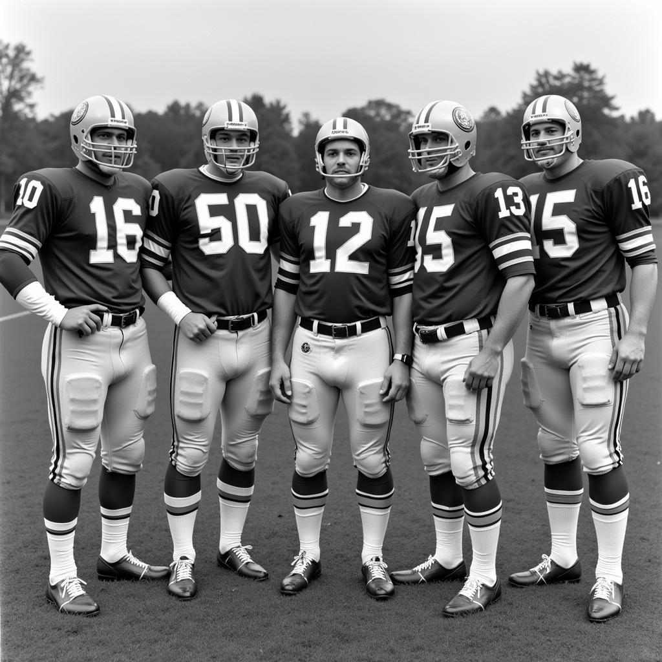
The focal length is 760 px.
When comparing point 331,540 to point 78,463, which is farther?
point 331,540

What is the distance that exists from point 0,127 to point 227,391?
235ft

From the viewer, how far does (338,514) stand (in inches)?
213

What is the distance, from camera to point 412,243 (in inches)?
169

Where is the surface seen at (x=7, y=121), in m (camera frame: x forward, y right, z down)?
(68.50, -29.18, -18.86)

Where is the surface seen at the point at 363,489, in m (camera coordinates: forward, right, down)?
(4.48, 0.19, 0.93)

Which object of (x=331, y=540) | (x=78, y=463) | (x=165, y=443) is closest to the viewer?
(x=78, y=463)

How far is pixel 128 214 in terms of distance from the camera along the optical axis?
424 cm

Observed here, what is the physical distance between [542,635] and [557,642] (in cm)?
9

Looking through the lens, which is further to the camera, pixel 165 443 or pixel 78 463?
pixel 165 443

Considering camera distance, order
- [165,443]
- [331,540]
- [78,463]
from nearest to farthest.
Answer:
[78,463] < [331,540] < [165,443]

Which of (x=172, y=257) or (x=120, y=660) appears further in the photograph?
(x=172, y=257)

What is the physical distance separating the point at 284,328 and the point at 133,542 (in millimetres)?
1760

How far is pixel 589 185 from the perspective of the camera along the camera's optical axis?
411 centimetres

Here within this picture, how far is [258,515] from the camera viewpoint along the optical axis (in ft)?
17.8

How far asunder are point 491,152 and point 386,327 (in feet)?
242

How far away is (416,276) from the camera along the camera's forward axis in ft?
13.9

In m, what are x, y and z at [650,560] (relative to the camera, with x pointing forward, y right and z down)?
(4.61, 1.94, 1.40)

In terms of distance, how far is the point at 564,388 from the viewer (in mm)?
4289

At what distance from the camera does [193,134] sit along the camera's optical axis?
253 ft

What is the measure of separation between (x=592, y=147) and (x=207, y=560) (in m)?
74.2

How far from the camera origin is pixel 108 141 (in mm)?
4238

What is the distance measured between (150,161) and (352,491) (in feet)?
217
